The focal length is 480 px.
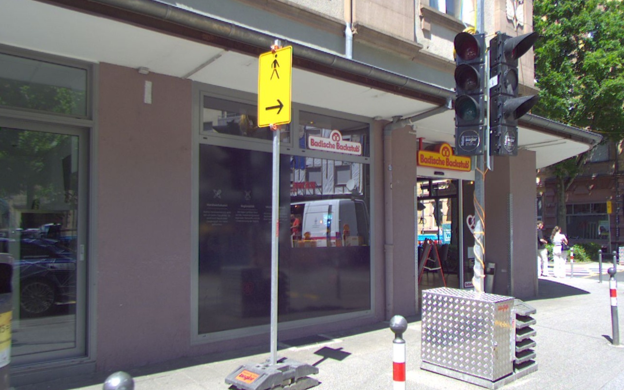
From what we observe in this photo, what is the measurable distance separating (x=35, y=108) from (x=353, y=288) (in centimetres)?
435

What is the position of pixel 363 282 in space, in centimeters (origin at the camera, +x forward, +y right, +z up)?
(686, 73, -121)

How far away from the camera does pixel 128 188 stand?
4898 mm

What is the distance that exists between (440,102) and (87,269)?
365cm

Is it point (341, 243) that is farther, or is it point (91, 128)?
point (341, 243)

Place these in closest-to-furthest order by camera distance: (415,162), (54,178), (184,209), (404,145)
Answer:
(54,178) → (184,209) → (404,145) → (415,162)

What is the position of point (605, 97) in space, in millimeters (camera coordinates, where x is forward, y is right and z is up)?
(21465, 12963, 4130)

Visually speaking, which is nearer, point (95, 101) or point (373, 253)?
point (95, 101)

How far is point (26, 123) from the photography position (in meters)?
4.49

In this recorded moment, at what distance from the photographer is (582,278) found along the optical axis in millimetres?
14864

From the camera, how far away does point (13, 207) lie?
5.06m

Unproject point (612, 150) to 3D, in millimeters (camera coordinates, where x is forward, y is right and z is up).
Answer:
(28556, 17775, 2496)

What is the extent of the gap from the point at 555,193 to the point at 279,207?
65.6 feet

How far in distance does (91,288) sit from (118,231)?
0.59 meters

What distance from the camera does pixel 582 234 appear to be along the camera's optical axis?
97.0 feet

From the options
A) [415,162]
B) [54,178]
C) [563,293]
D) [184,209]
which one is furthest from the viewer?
[563,293]

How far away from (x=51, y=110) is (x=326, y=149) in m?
3.32

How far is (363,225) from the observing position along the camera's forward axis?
22.7 ft

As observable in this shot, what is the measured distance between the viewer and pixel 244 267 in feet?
18.7

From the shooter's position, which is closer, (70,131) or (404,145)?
(70,131)

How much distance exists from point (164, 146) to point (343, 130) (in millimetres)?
2971

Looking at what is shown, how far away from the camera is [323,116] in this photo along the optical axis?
7242 millimetres

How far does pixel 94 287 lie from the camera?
4659 millimetres
